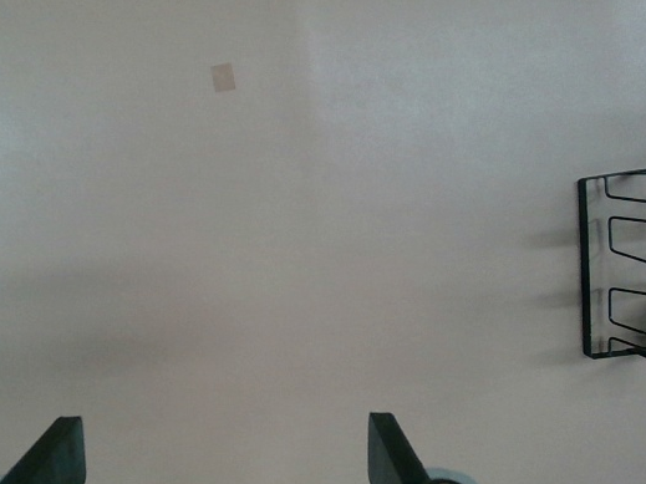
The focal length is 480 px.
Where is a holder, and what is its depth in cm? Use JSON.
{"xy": [619, 268], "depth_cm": 59.0}
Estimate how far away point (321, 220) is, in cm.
57.5
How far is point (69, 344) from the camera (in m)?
0.590
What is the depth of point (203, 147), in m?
0.559
